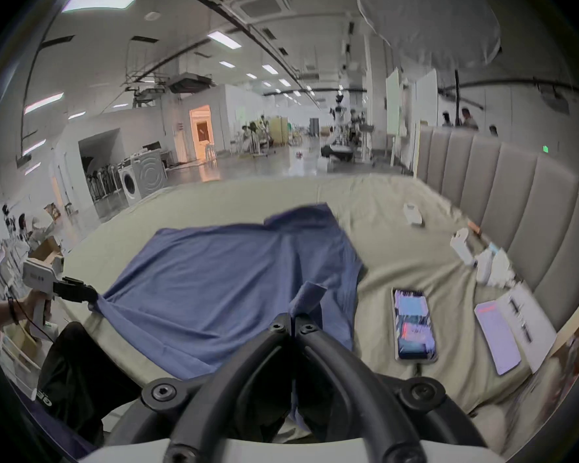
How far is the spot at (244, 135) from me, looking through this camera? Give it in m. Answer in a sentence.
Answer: I'd estimate 6.11 m.
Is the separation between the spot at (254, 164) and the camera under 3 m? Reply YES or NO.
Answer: NO
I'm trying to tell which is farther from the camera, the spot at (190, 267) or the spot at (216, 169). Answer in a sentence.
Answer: The more distant is the spot at (216, 169).
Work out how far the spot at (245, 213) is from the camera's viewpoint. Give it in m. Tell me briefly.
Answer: Roughly 0.66 m from the viewpoint.
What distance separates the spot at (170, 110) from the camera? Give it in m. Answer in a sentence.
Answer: It's about 5.45 m away.
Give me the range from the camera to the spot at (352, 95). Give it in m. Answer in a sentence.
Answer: It's about 5.60 m away.
